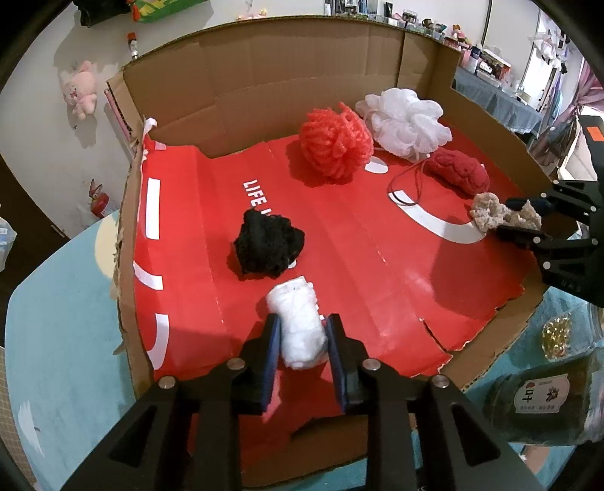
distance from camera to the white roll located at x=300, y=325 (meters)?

Around 0.113 metres.

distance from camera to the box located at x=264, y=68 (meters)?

Around 0.151 metres.

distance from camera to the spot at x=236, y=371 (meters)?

Around 0.074 metres.

